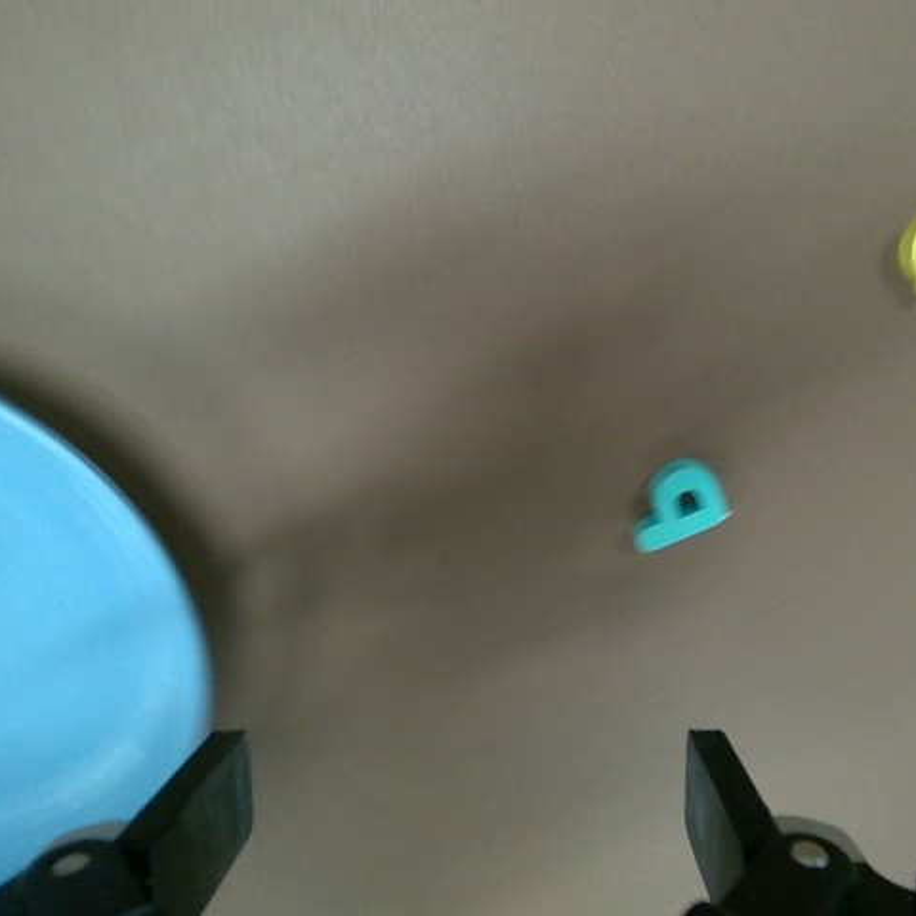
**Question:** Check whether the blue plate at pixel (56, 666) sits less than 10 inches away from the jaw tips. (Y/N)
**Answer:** Y

